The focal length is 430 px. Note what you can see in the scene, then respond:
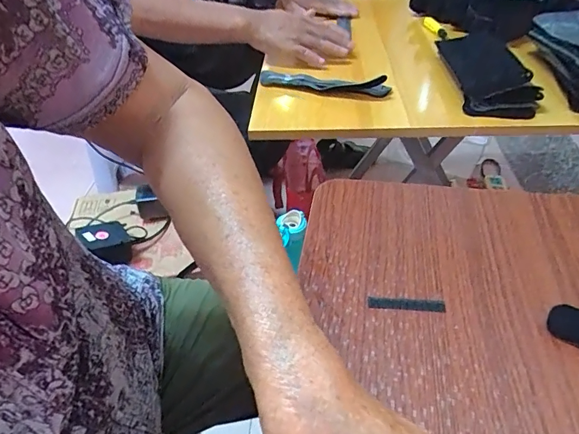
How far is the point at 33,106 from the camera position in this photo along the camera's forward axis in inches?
8.82

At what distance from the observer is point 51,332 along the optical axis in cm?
21.8

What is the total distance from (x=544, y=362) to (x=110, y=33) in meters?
0.33

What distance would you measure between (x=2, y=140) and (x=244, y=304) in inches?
5.48

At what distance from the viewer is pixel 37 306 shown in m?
0.21

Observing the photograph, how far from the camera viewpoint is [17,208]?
0.701 ft

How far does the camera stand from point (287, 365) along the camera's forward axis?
180 mm

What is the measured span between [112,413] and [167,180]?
0.551 ft

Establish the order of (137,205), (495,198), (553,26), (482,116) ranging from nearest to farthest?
(495,198)
(482,116)
(553,26)
(137,205)

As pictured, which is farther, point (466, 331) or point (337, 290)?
point (337, 290)

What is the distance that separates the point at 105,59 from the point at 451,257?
282mm

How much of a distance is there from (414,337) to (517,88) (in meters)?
0.45

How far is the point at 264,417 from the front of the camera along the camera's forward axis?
0.577 ft

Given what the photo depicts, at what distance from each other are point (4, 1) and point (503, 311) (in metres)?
0.34

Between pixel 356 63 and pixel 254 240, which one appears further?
pixel 356 63

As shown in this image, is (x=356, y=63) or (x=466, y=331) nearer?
(x=466, y=331)

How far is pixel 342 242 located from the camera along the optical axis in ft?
1.18

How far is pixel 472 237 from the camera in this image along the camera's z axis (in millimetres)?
355

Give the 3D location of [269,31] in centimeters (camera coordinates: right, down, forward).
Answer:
(-3.5, -32.0, 73.5)

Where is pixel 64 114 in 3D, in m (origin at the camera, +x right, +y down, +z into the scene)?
(-0.123, -0.056, 0.235)

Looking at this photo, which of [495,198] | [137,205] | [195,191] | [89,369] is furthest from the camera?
[137,205]

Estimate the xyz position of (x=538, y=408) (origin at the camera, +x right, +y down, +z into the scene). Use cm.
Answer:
(14.9, 11.5, 25.6)

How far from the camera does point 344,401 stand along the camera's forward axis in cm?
17.5
